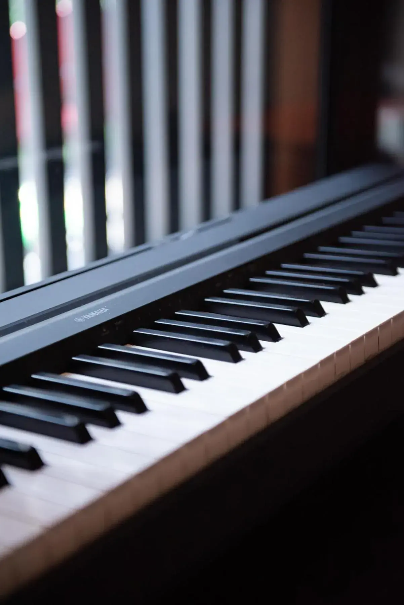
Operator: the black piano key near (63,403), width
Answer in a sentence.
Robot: The black piano key near (63,403) is roughly 0.4 in across.
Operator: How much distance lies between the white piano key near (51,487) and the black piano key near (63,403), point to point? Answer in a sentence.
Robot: As the crow flies, the white piano key near (51,487) to the black piano key near (63,403) is 3.7 in.
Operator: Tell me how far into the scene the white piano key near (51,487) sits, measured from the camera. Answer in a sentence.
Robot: From the viewpoint of this photo, the white piano key near (51,487) is 26.2 in away.
